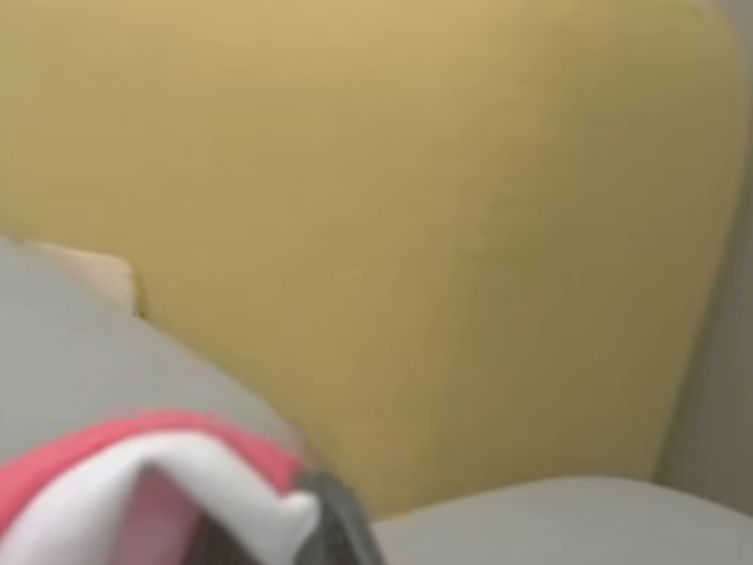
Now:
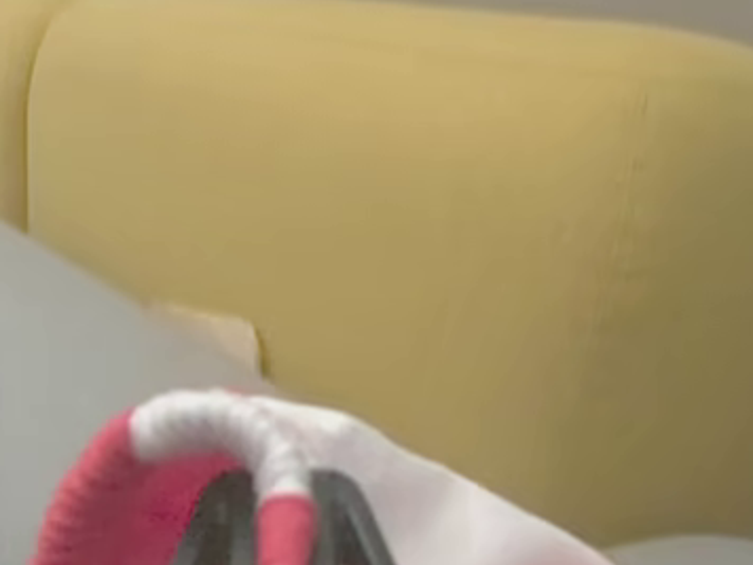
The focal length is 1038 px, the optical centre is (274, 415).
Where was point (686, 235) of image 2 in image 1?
[577, 157]
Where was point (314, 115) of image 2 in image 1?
[192, 33]
